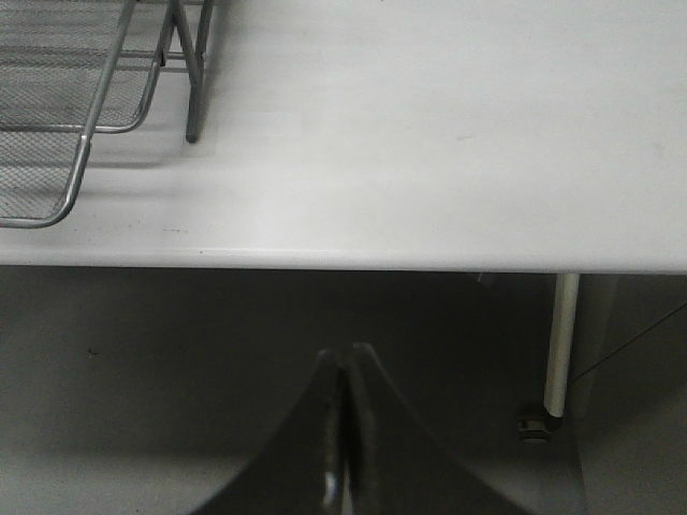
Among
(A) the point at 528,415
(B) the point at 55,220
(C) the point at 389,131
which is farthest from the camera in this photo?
(A) the point at 528,415

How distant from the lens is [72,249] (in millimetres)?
423

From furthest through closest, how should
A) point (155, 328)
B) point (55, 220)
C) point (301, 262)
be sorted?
point (155, 328), point (301, 262), point (55, 220)

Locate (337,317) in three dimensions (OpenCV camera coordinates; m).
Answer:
(-0.006, 0.161, 1.177)

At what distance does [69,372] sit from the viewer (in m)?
1.139

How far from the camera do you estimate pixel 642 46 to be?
53.8 centimetres

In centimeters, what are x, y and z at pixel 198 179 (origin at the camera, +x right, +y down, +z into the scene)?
(-12.2, -5.6, 45.5)

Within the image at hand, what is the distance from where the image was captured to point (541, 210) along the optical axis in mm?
443

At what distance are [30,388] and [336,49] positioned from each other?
1.012 meters

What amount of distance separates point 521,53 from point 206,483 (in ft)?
3.074

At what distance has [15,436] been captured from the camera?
1.082m

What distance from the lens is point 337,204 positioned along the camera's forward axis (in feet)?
1.459

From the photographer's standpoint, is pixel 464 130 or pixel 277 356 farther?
pixel 277 356

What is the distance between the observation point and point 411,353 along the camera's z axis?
1.140 metres

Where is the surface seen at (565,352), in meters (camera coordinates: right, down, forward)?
(0.360, 0.172, 0.852)

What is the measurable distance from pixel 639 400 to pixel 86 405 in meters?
1.014

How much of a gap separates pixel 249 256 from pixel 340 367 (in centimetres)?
32.9

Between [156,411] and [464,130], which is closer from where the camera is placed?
[464,130]

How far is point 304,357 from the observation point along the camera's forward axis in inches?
44.97

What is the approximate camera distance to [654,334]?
642mm

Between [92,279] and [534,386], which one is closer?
[534,386]

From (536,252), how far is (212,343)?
0.879 m

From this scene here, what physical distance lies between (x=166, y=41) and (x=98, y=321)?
914 mm
